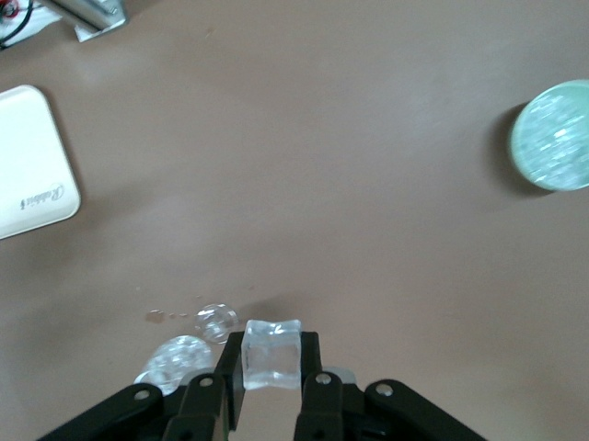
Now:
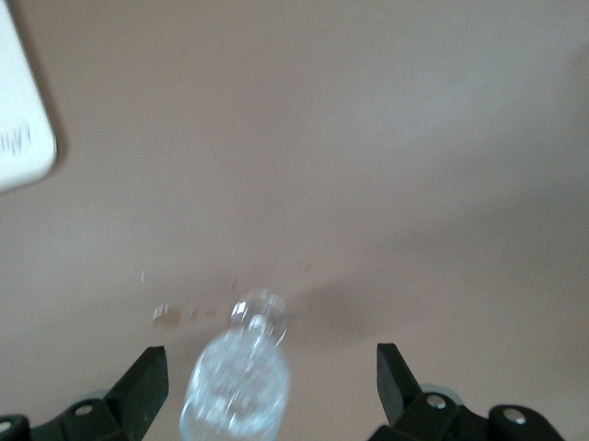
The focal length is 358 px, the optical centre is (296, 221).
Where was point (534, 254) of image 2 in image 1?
[416, 287]
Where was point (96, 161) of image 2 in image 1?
[106, 211]
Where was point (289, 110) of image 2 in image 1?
[234, 179]
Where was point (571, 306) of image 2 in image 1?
[444, 326]
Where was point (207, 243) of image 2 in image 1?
[181, 269]
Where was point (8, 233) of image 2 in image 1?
[54, 257]
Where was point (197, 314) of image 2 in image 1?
[175, 316]
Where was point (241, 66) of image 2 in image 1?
[200, 147]
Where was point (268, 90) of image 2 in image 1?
[219, 164]
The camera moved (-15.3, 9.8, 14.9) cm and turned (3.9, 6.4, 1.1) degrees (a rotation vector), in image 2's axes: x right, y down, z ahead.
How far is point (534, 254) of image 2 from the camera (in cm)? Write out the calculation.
Match in image 1: (416, 287)
Lens distortion: small
Corrected for the turn = (416, 287) rotated by (-3.9, -6.4, -1.1) degrees = (376, 308)
Disparity in x = 376 − 534 = -158 px
Pixels from centre = 376 − 296 = 80 px
Depth = (focal length × move right − pixels from centre × move ahead) / disparity = (358 × (-15.3) − 80 × 14.9) / (-158) = (-5477.4 − 1192) / (-158) = -6669.4 / (-158) = 42.2 cm
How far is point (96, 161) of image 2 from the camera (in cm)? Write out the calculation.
Match in image 1: (106, 211)
Lens distortion: small
Corrected for the turn = (106, 211) rotated by (-3.9, -6.4, -1.1) degrees = (51, 240)
Disparity in y = 240 − 161 = 79 px
Pixels from centre = 240 − 221 = 19 px
Depth = (focal length × move down − pixels from centre × move ahead) / disparity = (358 × 9.8 − 19 × 14.9) / 79 = (3508.4 − 283.1) / 79 = 3225.3 / 79 = 40.8 cm
